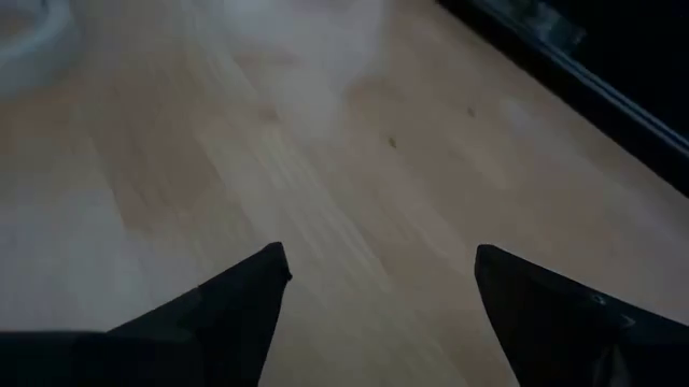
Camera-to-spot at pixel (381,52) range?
26.0 centimeters

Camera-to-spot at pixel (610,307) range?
6.4 centimeters

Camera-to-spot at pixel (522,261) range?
8.8 centimeters

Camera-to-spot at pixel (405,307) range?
14.4 centimeters

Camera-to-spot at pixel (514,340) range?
8.5 centimeters

